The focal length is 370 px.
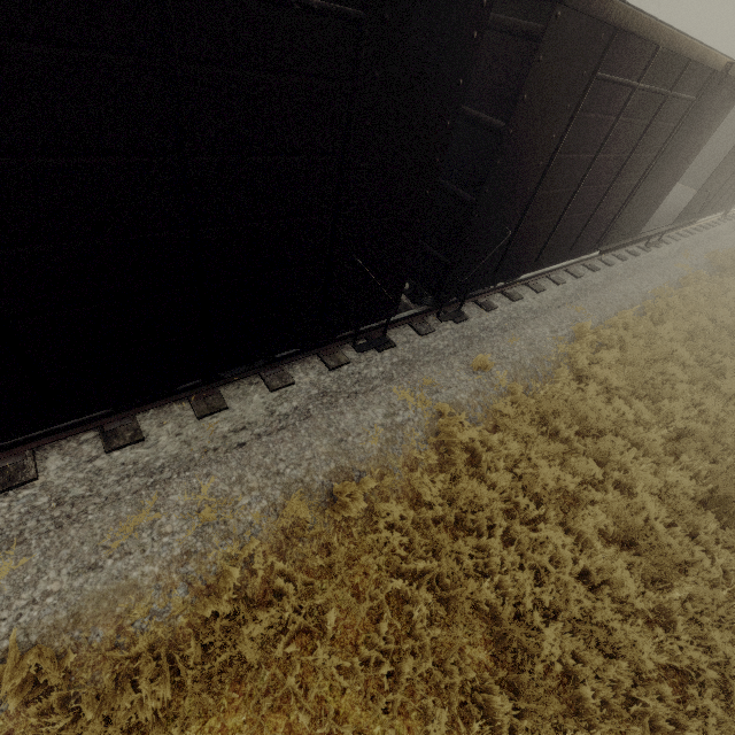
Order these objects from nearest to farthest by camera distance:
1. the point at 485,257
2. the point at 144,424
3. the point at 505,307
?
the point at 144,424 → the point at 485,257 → the point at 505,307

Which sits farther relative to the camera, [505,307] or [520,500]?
[505,307]

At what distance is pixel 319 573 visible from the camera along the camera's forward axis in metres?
4.45

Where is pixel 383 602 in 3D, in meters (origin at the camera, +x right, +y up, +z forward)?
(0.18, -2.75, 4.30)

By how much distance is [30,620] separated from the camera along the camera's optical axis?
10.8ft

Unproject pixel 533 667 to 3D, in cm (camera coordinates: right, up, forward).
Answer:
(182, -330, 404)

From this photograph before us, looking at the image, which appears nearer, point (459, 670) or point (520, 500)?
point (459, 670)

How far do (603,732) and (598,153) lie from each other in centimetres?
760

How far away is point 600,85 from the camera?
473cm

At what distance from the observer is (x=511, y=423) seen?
6.41 m

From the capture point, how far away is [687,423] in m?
7.38

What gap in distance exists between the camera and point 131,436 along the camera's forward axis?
4.46 metres

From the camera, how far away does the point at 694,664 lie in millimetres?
4164

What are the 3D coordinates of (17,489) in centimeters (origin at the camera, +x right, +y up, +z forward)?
(-369, -129, 388)

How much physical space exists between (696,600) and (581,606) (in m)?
1.79

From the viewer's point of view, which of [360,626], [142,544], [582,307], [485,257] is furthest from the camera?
[582,307]

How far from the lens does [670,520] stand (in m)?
5.62

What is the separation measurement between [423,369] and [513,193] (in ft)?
10.1

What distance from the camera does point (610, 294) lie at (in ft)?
34.3

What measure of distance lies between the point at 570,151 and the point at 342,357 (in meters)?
4.55

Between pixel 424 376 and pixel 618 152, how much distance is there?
5.01m

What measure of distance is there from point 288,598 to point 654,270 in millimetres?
14708

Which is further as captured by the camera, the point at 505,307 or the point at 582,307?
the point at 582,307
